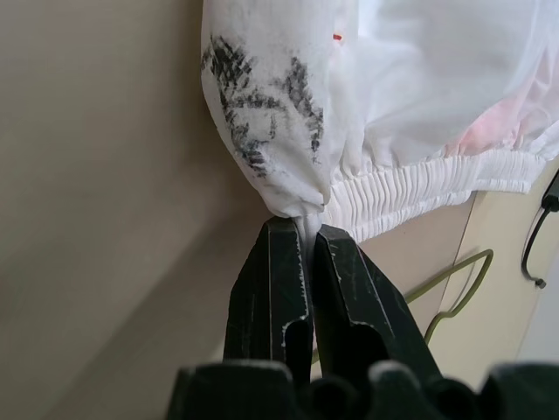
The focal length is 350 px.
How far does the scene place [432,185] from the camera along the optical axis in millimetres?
140

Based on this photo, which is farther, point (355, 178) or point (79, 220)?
point (355, 178)

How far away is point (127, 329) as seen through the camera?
0.289ft

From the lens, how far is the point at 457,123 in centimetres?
11.8

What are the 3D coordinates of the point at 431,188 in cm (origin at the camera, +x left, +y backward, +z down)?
(-6.4, -14.1, -0.8)

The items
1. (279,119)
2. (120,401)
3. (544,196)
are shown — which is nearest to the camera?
(279,119)

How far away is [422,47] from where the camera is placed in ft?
0.34

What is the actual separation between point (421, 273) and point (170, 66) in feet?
0.59

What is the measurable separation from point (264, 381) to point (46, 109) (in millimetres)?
63

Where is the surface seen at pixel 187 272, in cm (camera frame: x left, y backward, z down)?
(2.4, -9.4, 1.8)

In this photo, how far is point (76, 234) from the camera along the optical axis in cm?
7.5

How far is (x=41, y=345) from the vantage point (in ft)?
0.25

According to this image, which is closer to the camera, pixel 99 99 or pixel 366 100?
pixel 99 99

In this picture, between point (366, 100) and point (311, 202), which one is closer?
point (311, 202)

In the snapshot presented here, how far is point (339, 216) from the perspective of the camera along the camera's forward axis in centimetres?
11.3

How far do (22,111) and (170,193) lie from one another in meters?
0.03

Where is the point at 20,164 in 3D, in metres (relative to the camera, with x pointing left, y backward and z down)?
(0.049, -0.065, -0.008)

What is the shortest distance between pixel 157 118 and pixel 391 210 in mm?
92

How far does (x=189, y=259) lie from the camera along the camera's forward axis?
0.09m

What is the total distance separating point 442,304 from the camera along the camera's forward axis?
0.24m

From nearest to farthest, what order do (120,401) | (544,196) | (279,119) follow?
(279,119)
(120,401)
(544,196)
